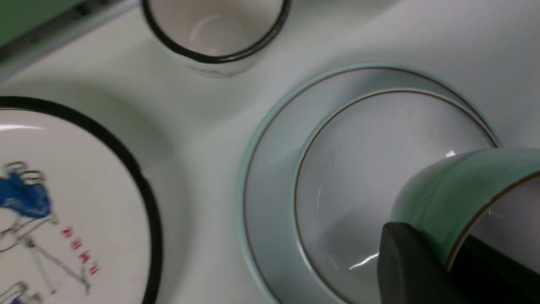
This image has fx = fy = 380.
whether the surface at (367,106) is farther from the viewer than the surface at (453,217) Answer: Yes
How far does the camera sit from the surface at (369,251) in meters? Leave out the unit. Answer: 0.243
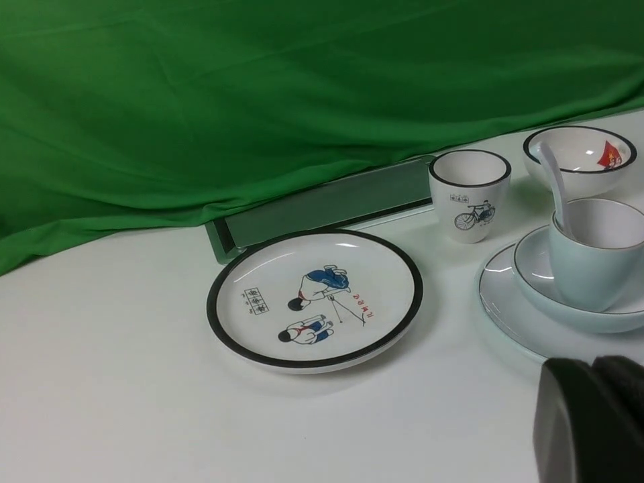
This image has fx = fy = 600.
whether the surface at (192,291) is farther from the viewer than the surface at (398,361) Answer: Yes
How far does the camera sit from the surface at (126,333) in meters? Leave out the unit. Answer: 0.542
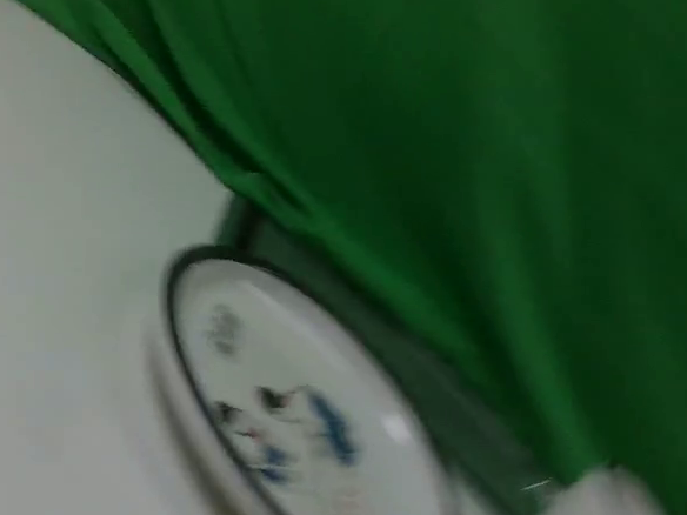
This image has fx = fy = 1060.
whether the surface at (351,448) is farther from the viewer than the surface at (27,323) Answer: Yes
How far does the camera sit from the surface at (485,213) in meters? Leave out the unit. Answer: 0.655
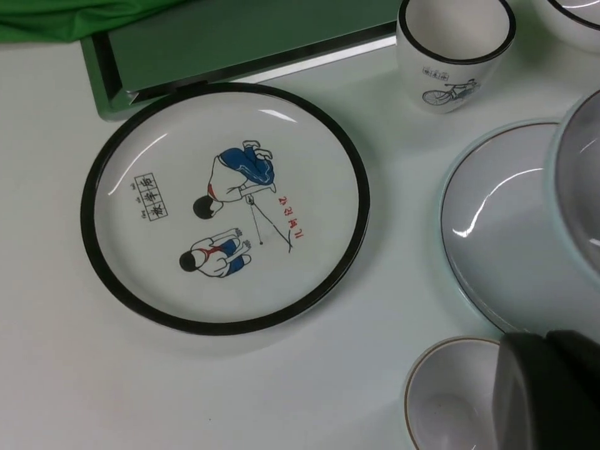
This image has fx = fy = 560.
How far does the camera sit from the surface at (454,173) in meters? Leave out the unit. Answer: 0.384
